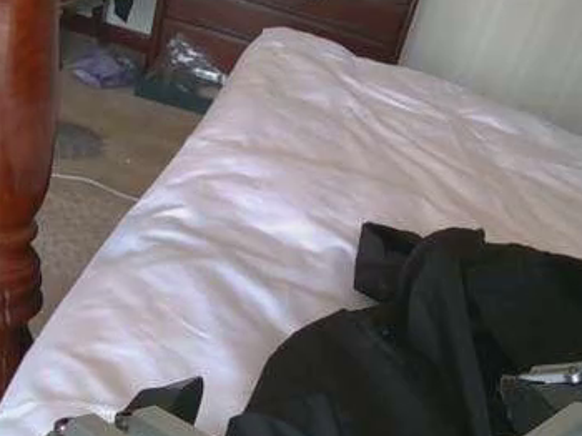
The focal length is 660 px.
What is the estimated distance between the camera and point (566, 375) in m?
0.413

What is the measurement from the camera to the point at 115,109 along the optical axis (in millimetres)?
2658

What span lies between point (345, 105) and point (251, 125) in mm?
330

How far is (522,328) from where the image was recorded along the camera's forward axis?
0.518 m

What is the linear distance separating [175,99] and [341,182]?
7.283 ft

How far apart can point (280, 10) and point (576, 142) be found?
5.875ft

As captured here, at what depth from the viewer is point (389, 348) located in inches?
17.48

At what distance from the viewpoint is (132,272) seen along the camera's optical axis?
537 mm

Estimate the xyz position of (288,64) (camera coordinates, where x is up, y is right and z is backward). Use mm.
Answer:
(315, -4, -1366)

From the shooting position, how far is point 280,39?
5.017 feet

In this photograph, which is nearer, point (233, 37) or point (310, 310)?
point (310, 310)

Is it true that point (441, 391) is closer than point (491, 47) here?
Yes

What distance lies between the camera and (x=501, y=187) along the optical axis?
1.019 m

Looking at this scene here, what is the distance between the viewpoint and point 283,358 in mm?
433

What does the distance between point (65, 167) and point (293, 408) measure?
1.843 meters

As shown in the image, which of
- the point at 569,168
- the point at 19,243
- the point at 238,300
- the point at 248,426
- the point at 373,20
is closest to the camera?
the point at 248,426

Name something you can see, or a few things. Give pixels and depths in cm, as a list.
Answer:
- bed (285, 165): 81.9 cm
- bunched fabric (449, 333): 46.0 cm

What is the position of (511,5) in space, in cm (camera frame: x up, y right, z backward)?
(111.1, 115.7, -342.7)
